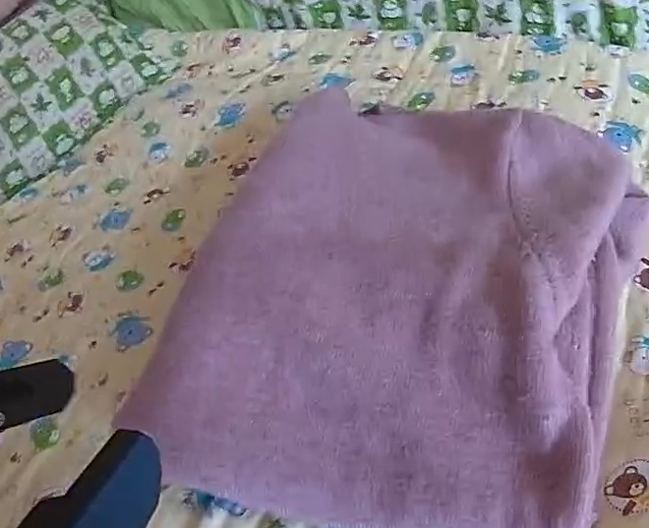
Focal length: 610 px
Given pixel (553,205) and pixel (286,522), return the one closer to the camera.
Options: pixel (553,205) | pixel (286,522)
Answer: pixel (286,522)
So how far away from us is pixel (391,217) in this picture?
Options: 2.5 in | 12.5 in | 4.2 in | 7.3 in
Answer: 12.5 in
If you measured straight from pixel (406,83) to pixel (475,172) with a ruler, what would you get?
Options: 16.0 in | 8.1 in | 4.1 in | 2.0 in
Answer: 8.1 in
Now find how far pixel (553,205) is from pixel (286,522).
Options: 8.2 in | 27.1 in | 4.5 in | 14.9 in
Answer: 8.2 in
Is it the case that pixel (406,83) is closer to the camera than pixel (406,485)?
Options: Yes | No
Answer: No
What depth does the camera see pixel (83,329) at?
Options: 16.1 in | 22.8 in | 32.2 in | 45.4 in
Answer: 16.1 in
